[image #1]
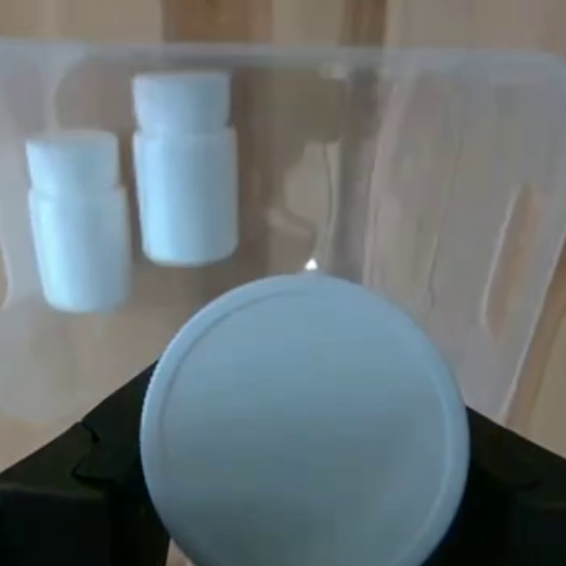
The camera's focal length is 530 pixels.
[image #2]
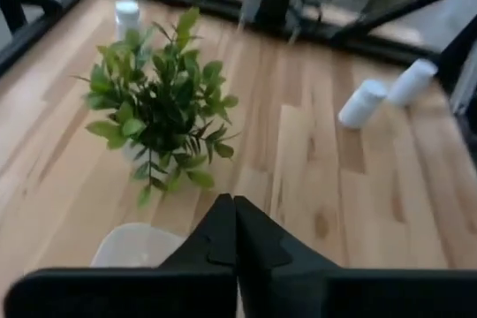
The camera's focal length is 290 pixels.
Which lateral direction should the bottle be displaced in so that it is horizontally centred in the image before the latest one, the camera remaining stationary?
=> Right
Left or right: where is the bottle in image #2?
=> Right
